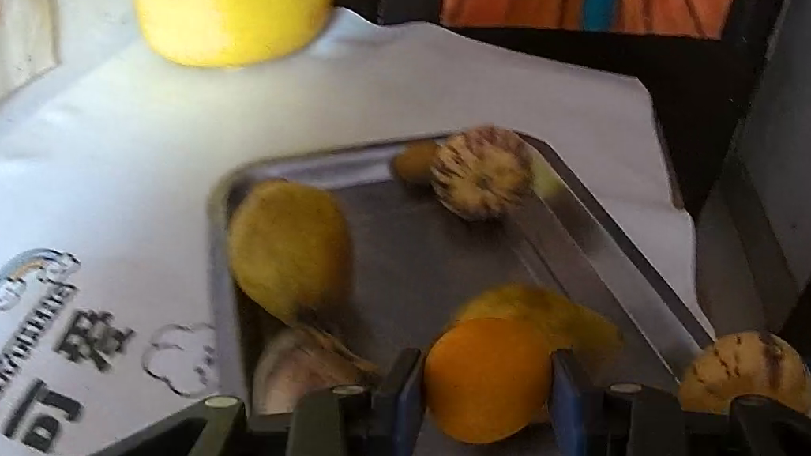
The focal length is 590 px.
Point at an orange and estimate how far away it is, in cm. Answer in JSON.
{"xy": [487, 372], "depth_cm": 13.3}
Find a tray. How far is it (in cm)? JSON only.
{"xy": [422, 261], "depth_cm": 28.8}
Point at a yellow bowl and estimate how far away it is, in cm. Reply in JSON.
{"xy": [250, 12], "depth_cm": 38.6}
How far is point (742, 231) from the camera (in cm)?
145.9
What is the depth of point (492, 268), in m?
0.289
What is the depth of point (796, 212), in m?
1.233
